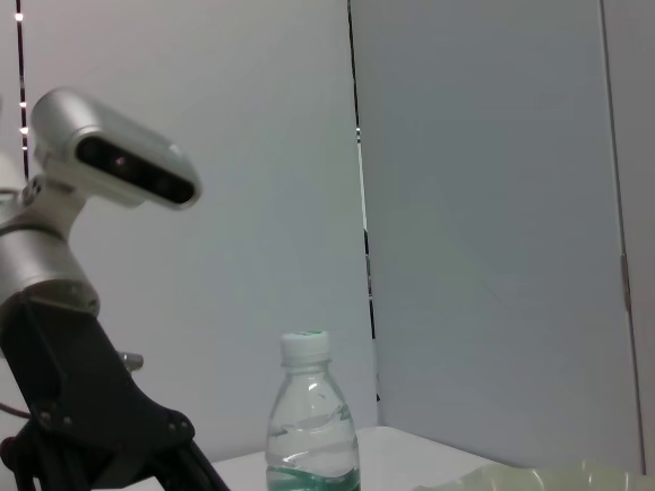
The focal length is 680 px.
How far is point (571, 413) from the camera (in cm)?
64.6
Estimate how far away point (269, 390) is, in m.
0.85
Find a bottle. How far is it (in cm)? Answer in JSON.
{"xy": [312, 451], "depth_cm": 42.6}
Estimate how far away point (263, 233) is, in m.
0.86
